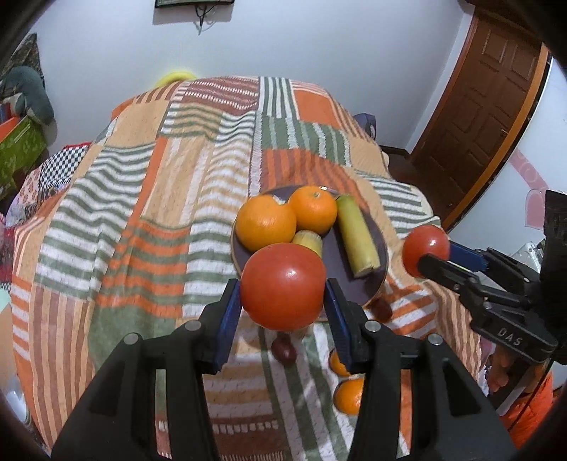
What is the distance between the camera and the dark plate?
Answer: 23.5 centimetres.
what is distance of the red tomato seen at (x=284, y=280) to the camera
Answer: 9.9 centimetres.
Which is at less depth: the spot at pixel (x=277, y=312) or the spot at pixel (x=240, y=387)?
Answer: The spot at pixel (x=277, y=312).
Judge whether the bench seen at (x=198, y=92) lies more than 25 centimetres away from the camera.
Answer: Not in the image.
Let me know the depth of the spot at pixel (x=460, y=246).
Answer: 15.1 centimetres.
